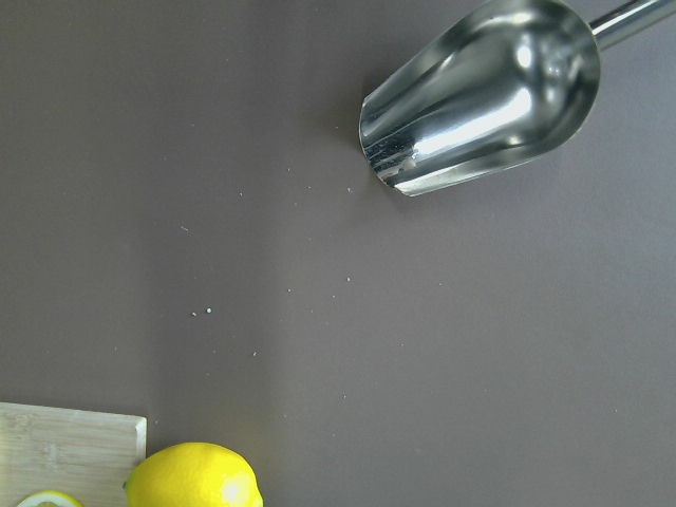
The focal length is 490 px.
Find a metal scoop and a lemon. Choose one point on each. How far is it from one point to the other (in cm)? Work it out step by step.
Metal scoop: pixel (501, 89), depth ~ 30.7 cm
Lemon: pixel (191, 474), depth ~ 32.0 cm
Offset in the image plane ~ 31.8 cm
Depth offset = 32.0 - 30.7 = 1.3 cm
Distance = sqrt(offset in the image plane**2 + depth offset**2) = sqrt(31.8**2 + 1.3**2) = 31.8 cm
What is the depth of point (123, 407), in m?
0.36
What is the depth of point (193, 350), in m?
0.36
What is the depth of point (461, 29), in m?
0.30
